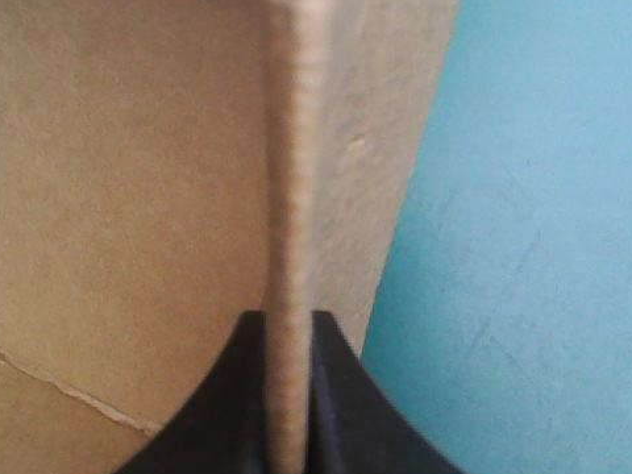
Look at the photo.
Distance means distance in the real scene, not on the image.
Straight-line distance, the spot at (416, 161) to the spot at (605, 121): 9.6 cm.
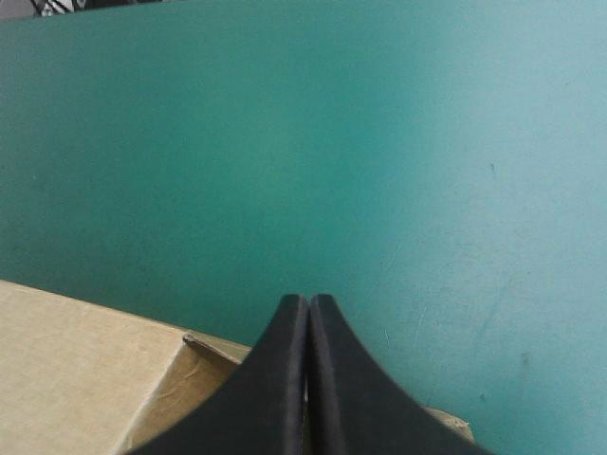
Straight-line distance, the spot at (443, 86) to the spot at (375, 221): 13.8 cm.
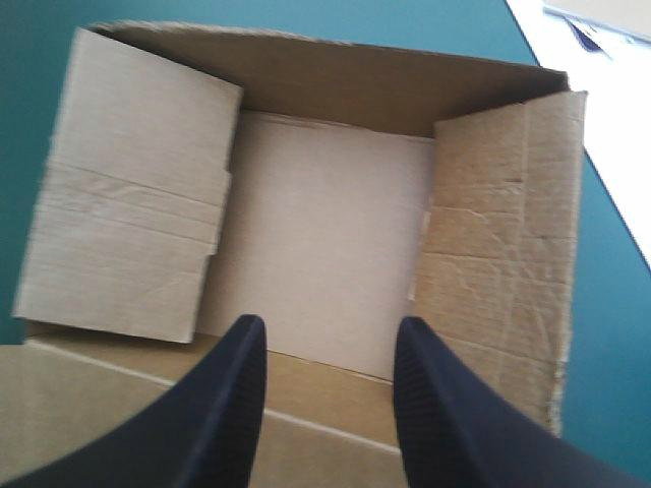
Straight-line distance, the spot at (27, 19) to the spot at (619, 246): 50.9 cm.
